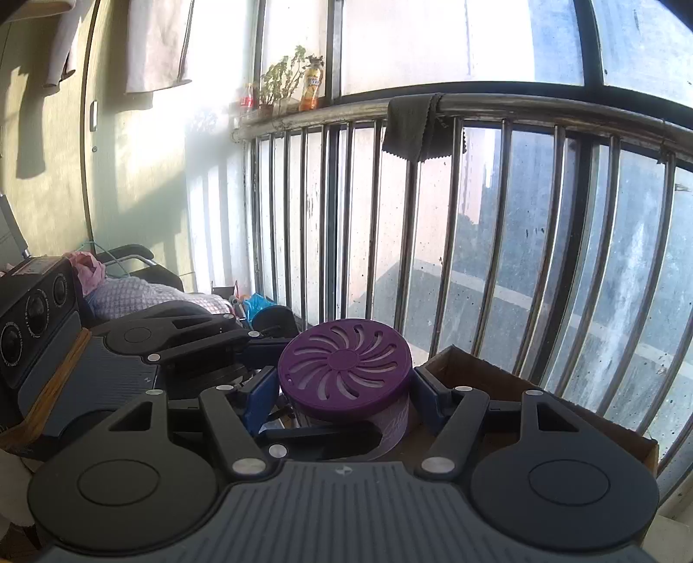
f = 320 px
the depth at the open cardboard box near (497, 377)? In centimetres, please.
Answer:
34.5
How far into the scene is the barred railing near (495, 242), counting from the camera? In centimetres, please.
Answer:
65.6
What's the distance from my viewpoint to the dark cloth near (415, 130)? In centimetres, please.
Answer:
68.6
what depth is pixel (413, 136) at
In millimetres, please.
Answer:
696
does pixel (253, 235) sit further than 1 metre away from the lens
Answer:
Yes
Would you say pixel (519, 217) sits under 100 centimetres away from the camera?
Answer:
Yes
